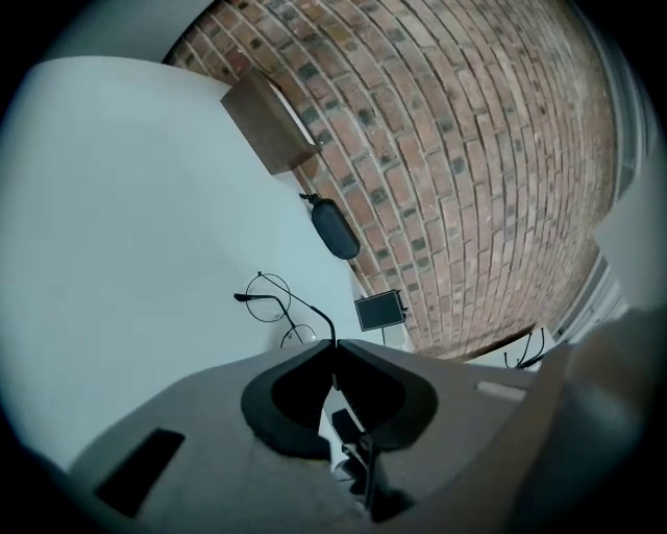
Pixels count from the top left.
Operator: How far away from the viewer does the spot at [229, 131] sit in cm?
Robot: Approx. 19.6 cm.
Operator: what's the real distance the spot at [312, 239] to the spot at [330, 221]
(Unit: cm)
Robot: Approx. 5.9 cm.
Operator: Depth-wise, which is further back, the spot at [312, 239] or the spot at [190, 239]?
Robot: The spot at [312, 239].
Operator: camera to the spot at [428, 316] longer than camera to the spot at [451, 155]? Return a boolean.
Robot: True
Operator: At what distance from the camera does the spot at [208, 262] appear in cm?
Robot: Approx. 13.4 cm.
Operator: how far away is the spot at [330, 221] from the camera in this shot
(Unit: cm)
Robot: Approx. 34.7 cm.
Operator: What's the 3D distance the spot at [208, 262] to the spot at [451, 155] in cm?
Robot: Approx. 53.1 cm.
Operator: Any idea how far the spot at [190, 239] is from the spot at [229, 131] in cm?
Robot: Approx. 22.3 cm.
